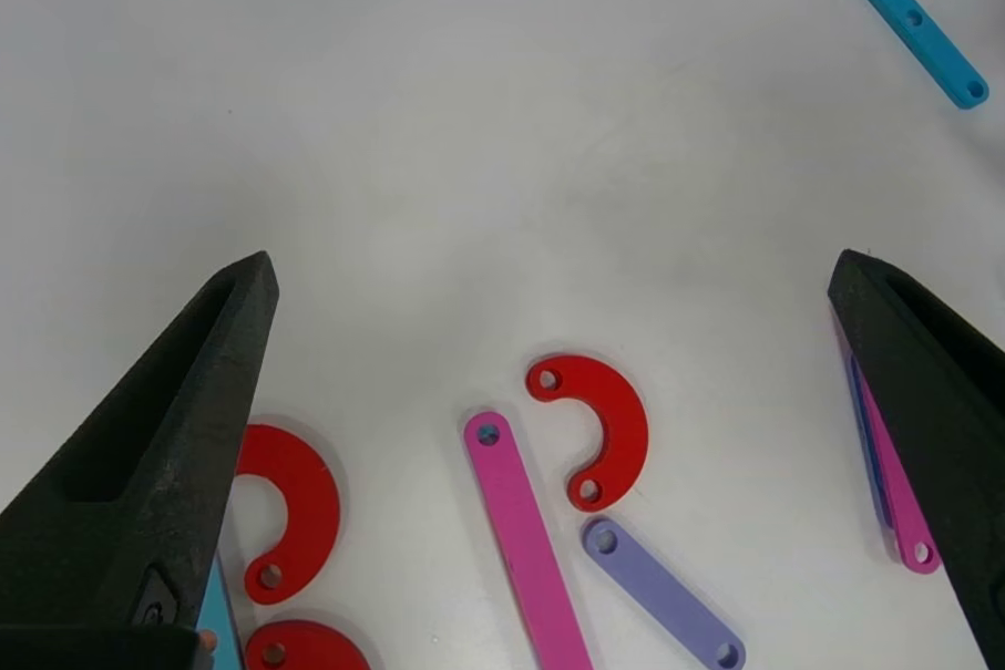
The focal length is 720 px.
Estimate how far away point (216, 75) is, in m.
0.321
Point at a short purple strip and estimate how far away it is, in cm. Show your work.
Position in the image: (664, 596)
Opposite edges: (586, 523), (740, 669)
Apparent span = √((740 − 586)² + (669 − 523)²) = 212 px
Actual span ≈ 9.2 cm
Depth = focal length × actual span / apparent span = 720 × 9.2 / 212 = 31.2 cm
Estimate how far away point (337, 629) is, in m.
0.283
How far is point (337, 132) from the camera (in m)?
0.325
